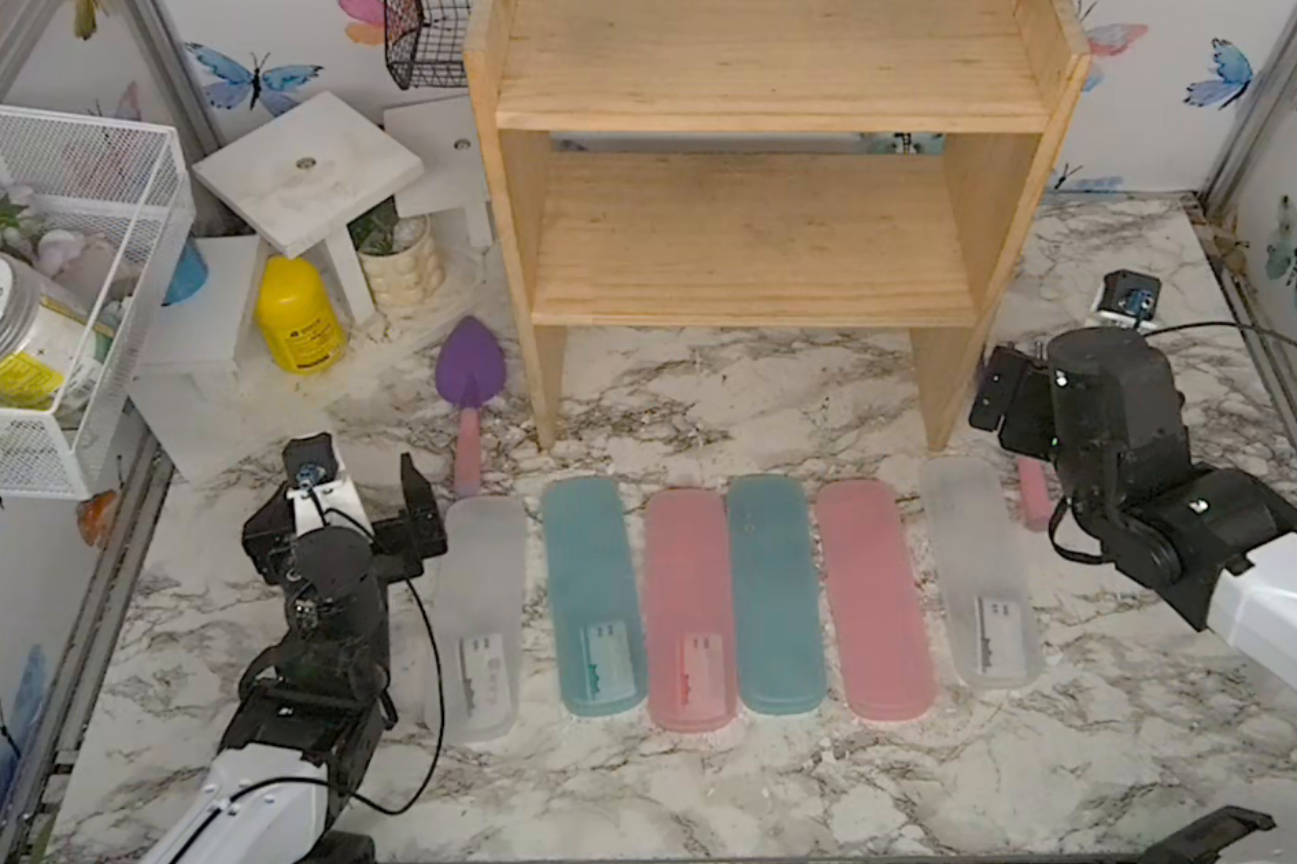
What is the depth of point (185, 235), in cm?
83.3
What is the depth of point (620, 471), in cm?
101.1
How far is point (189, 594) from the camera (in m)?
0.929
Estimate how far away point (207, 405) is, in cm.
104.4
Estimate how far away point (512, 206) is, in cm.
76.0
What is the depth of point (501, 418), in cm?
104.7
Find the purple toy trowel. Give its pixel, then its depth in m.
(472, 369), 1.088 m
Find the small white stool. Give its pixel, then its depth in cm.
(303, 178), 94.2 cm
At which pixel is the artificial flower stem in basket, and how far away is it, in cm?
(47, 248), 76.8 cm
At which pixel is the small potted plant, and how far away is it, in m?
(399, 255), 1.067 m
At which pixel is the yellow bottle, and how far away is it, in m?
(298, 317), 0.994 m
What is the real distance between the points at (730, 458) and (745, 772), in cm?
29.1
